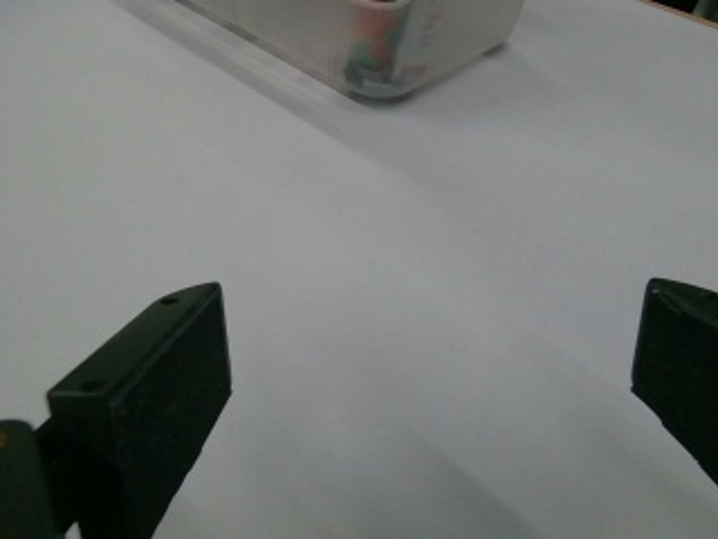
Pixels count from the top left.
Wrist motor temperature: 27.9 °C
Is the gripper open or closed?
The gripper is open.
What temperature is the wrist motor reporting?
The wrist motor is reporting 27.9 °C.
Could you estimate how much farther point column 274, row 84 is from the camera than point column 133, row 418? (Unit: centimetres) Digits only.
19.1
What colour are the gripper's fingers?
The gripper's fingers are black.
How far is the tray at column 407, row 50 from where the picture was taken? (Unit: centimetres) Digits only.
22.0
So which is further, point column 342, row 162 or point column 431, row 454?
point column 342, row 162
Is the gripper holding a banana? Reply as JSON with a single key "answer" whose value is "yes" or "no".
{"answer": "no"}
